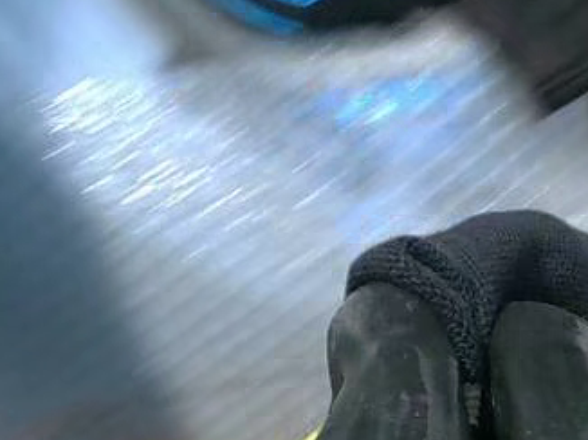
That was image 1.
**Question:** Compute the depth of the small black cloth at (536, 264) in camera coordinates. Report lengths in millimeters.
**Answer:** 96

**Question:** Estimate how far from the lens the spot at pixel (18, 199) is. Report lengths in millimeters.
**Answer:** 250

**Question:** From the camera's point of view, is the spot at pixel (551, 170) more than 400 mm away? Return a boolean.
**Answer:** False

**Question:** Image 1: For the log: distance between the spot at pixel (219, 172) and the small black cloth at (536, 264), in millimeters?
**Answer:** 178

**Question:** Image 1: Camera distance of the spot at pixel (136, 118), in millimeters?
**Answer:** 261

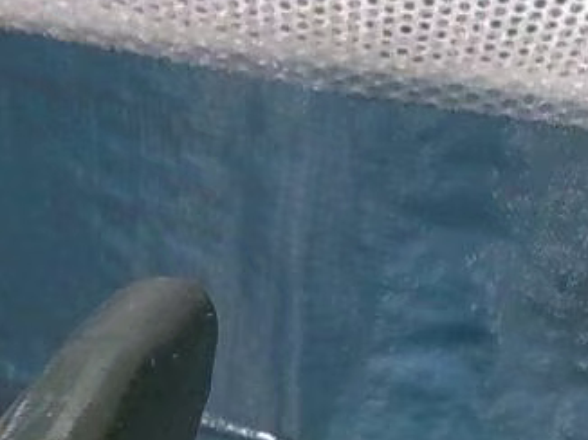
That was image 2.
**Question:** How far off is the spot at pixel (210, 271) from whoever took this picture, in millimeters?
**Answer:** 369

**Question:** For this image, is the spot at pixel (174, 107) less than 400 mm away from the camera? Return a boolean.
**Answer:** True

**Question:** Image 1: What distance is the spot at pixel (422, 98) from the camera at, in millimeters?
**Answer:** 270

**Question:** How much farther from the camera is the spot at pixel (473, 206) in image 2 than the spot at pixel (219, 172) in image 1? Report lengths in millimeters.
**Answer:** 71

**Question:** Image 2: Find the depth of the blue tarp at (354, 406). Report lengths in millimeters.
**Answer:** 381

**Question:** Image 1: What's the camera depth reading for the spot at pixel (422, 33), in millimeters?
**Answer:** 273

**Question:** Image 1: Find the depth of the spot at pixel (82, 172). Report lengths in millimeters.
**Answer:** 255

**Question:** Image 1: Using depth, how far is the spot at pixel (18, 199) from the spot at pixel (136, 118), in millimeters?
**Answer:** 46

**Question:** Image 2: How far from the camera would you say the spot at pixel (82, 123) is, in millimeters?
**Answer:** 353

